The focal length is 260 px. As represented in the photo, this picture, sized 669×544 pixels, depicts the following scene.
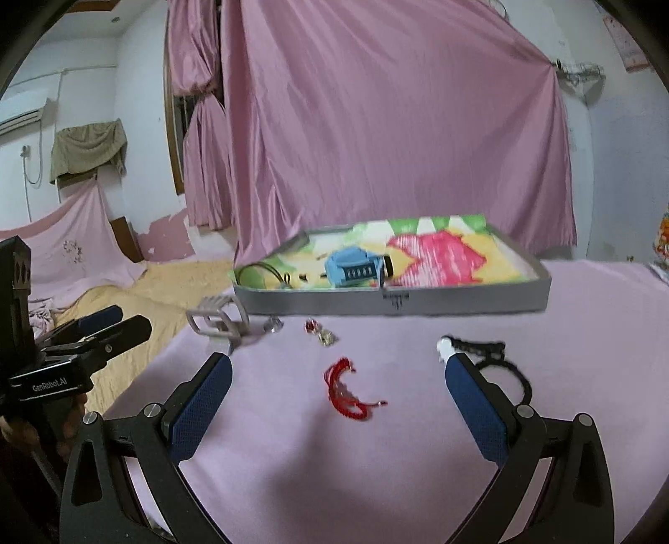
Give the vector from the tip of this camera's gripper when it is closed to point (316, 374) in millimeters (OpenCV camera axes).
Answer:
(-16, 35, 63)

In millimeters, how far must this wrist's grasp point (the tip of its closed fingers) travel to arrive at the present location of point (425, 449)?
79

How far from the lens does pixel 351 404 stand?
0.16 m

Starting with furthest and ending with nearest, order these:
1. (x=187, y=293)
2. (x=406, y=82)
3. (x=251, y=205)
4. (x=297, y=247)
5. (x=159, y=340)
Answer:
1. (x=187, y=293)
2. (x=251, y=205)
3. (x=406, y=82)
4. (x=159, y=340)
5. (x=297, y=247)

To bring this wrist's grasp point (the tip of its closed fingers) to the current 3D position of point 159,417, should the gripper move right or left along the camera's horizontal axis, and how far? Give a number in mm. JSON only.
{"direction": "left", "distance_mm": 57}

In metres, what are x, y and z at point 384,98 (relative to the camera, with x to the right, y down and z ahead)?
(0.198, -0.754, 0.846)

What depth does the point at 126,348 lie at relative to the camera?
118 millimetres

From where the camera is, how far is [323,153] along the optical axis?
3.200 feet

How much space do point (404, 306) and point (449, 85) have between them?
1.05 m

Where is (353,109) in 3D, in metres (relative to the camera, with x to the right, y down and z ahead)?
(0.074, -0.718, 0.893)

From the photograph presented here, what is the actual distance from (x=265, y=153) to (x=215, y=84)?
76.5 centimetres

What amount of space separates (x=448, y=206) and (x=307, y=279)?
837mm

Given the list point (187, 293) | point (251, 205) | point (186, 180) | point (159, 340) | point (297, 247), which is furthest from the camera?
point (186, 180)

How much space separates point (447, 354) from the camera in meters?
0.17

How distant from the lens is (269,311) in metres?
0.28

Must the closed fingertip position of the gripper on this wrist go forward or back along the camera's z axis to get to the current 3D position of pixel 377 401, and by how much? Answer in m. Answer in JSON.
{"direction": "forward", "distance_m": 0.031}

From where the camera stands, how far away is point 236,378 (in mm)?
194

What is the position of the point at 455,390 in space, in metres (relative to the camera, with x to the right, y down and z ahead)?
(0.050, 0.045, 0.094)

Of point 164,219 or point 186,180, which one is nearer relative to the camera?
point 186,180

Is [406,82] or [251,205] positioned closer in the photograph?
[406,82]

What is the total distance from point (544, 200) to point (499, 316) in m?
1.02

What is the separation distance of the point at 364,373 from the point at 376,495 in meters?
0.10

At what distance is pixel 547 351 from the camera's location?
15.6 cm

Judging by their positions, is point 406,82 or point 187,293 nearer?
point 406,82

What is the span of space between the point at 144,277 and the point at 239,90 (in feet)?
5.11

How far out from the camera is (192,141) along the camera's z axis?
1.29 m

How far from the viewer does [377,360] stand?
19.6 centimetres
